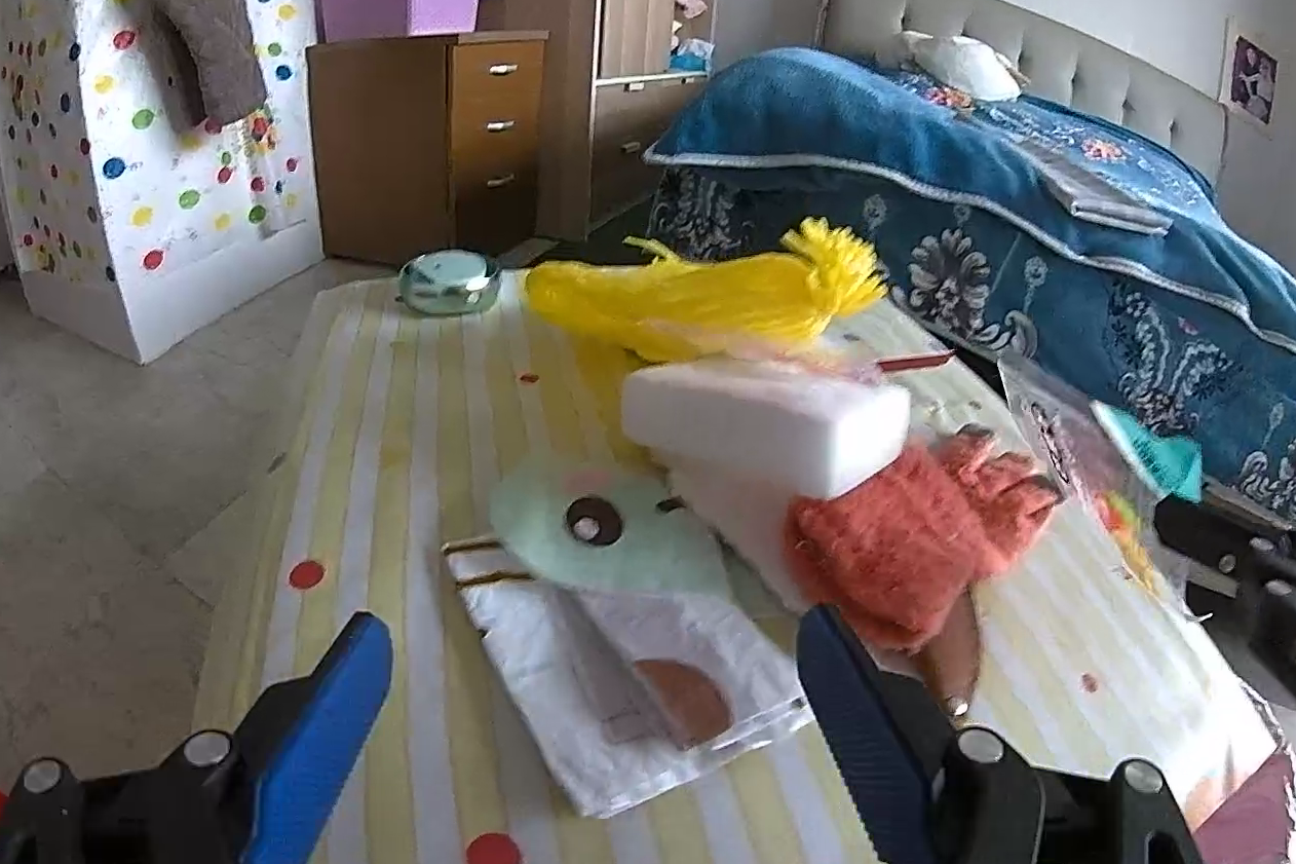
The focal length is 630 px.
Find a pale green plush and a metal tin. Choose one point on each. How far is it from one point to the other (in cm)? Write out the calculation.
Pale green plush: pixel (596, 538), depth ≈ 21.2 cm
Metal tin: pixel (452, 282), depth ≈ 35.6 cm
Difference across the image ≈ 15.6 cm
Depth difference = 35.6 - 21.2 = 14.4 cm
Straight-line distance = sqrt(difference across the image^2 + depth difference^2) = sqrt(15.6^2 + 14.4^2) = 21.2 cm
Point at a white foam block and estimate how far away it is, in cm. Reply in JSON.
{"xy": [760, 425], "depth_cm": 19.4}
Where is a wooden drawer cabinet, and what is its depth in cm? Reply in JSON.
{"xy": [431, 148], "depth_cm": 116.0}
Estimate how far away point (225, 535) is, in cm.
73.8
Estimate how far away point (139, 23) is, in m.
0.702
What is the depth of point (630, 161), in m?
1.620
